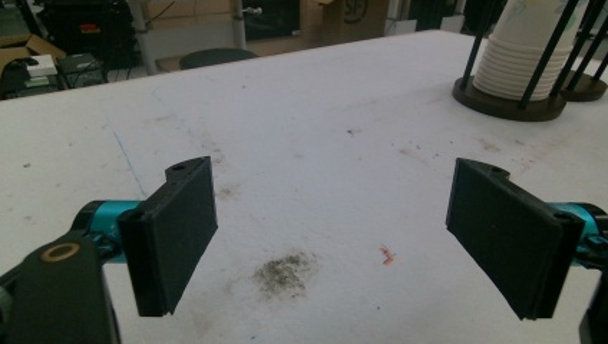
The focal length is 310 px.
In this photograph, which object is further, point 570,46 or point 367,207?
point 570,46

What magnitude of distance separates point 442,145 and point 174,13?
174.0 cm

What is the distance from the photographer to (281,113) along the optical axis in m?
0.302

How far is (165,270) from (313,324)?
79 mm

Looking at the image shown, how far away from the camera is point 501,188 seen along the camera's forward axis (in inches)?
3.07

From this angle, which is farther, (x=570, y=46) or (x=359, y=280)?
(x=570, y=46)

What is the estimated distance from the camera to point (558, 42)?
0.855ft

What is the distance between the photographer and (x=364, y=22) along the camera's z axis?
234.0 cm

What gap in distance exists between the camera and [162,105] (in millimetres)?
313

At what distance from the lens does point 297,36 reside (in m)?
2.599

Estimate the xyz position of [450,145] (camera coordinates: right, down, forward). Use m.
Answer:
(0.124, -0.021, 0.258)

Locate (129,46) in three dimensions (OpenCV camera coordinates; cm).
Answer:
(-118.8, -85.5, 212.0)

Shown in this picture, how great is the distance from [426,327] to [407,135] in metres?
0.177

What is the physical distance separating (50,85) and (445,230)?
1.506 meters

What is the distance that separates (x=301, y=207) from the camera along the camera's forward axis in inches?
7.43

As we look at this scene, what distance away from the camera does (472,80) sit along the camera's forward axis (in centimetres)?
35.5

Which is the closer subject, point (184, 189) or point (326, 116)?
point (184, 189)

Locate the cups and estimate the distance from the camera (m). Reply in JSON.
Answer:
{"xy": [518, 55], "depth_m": 0.291}
